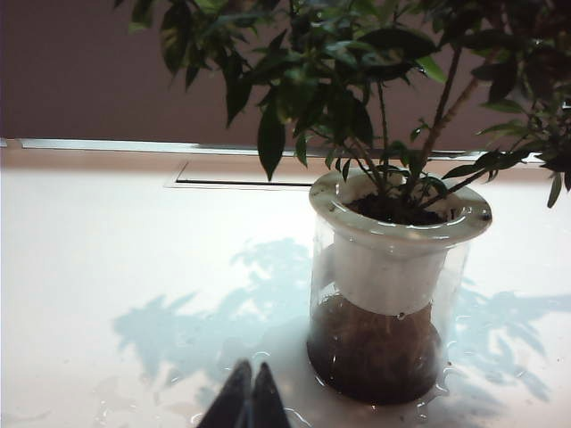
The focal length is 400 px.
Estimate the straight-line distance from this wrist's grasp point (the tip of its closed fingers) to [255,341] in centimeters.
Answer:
24.5

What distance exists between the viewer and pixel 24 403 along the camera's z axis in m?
0.272

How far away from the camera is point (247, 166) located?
689 millimetres

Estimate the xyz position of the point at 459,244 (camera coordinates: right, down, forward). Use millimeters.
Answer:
(90, 16, 220)

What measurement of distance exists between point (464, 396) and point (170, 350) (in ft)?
0.724

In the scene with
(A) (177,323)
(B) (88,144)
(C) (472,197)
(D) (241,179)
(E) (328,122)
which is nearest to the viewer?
(E) (328,122)

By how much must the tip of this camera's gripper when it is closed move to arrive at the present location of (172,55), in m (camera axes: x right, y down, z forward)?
(-0.040, -0.104, 0.073)

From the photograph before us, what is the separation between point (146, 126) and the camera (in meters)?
0.709

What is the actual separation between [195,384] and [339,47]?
9.85 inches

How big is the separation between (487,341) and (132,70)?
63.3 cm

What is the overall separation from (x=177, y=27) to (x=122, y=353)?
0.250 m

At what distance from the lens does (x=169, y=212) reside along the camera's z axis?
53.0 cm

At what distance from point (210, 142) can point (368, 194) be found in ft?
1.662

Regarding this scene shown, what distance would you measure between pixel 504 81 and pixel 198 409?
0.260m

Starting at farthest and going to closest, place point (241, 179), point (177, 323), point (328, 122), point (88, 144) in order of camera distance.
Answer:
point (88, 144)
point (241, 179)
point (177, 323)
point (328, 122)

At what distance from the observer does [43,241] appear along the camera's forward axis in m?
0.457

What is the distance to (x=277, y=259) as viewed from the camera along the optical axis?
0.438 meters

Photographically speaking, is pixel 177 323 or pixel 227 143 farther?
pixel 227 143

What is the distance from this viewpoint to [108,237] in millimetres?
468

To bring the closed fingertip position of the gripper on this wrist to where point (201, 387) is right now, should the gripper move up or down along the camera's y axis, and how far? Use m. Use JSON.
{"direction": "down", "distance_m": 0.085}

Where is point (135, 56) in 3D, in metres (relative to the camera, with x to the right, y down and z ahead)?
(-0.253, -0.254, 0.653)

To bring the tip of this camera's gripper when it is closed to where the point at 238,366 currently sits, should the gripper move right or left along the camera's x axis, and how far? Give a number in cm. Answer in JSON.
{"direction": "left", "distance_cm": 3.2}

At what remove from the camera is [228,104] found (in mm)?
180

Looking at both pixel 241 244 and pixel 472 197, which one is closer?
pixel 472 197

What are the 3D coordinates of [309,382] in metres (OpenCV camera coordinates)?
(0.012, 0.122, 0.296)

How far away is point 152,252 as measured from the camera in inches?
17.41

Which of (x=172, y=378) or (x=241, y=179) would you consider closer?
(x=172, y=378)
